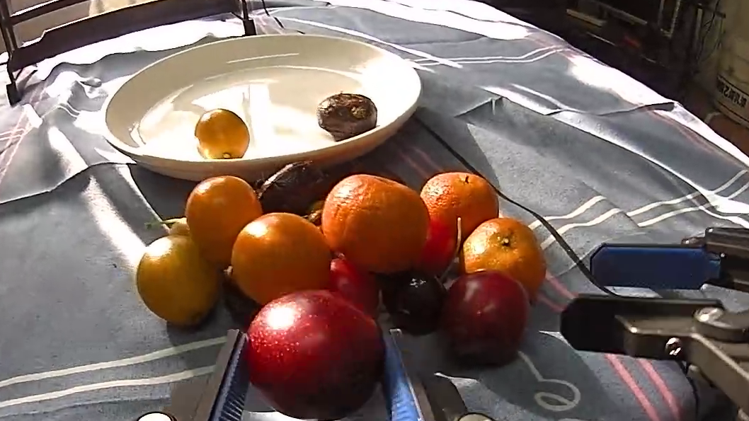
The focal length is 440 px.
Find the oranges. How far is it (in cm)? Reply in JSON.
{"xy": [375, 223], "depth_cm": 16.6}
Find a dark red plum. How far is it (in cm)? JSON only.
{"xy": [315, 364], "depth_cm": 10.6}
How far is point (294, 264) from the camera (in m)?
0.158
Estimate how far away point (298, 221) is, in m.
0.164
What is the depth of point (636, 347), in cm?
9.6
